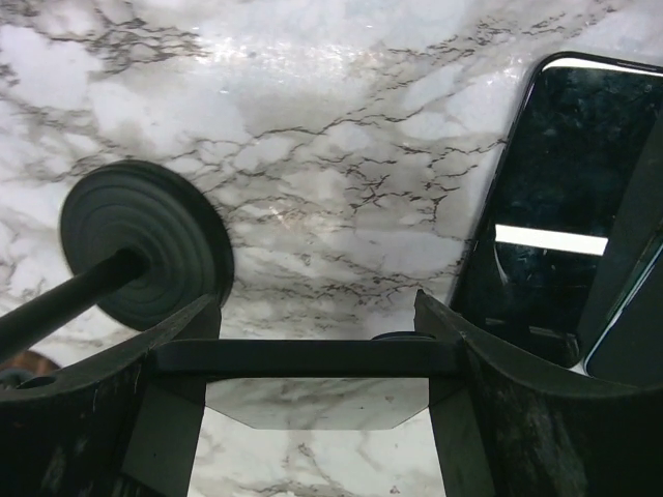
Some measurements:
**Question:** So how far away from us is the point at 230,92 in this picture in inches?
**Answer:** Approximately 8.1 inches

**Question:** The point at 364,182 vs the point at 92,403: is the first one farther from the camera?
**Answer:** Yep

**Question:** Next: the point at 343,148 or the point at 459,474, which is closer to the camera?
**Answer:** The point at 459,474

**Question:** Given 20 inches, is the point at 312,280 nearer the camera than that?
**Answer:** Yep

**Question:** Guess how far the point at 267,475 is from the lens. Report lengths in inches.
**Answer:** Approximately 12.4 inches

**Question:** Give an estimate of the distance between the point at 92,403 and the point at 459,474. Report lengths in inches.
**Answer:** Approximately 3.3 inches

